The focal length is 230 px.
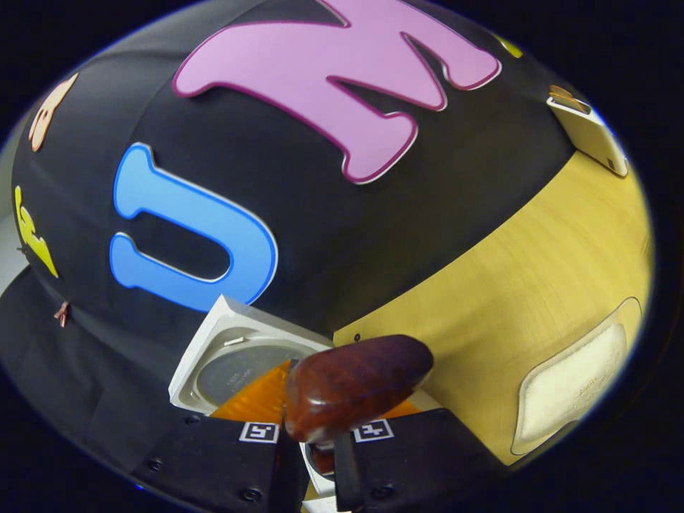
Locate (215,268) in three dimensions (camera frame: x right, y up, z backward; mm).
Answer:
(-199, -22, -325)

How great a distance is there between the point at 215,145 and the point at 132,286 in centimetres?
36.8

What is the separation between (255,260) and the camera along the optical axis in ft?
1.068

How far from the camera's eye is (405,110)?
20.9 centimetres

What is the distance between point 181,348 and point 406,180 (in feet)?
2.302

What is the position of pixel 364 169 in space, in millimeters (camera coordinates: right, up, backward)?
(30, 117, -258)

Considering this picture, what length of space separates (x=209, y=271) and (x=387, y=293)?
1.250 feet

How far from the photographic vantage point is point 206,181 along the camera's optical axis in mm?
229

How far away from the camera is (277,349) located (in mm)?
250

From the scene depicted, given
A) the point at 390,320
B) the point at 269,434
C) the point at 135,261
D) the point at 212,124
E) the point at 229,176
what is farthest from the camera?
the point at 390,320

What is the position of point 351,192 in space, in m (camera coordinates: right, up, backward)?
(0.014, 0.093, -0.284)

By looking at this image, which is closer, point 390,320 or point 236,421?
point 236,421

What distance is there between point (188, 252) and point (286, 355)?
0.747 feet

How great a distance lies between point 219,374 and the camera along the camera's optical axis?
0.226 metres

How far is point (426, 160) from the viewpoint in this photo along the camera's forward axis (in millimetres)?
267

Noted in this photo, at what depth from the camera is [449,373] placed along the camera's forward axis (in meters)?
0.361

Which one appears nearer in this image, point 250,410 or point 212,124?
point 250,410

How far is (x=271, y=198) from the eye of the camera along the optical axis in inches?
10.54

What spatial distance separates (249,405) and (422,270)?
443mm

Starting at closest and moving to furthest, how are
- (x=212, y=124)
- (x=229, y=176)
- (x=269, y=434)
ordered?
(x=269, y=434)
(x=212, y=124)
(x=229, y=176)

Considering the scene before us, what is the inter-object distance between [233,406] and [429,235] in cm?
38.3

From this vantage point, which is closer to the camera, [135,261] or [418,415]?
[418,415]

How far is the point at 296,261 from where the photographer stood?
13.96 inches
